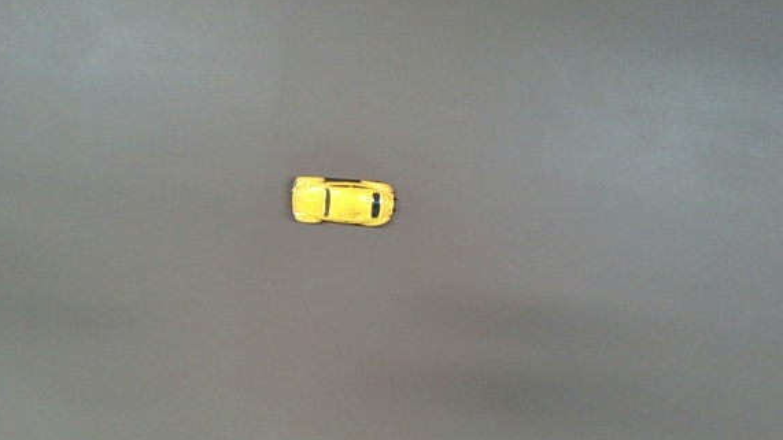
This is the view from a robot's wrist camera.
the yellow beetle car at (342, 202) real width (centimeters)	4.5
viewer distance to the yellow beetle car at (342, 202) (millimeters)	535
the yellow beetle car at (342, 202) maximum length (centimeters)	10.9
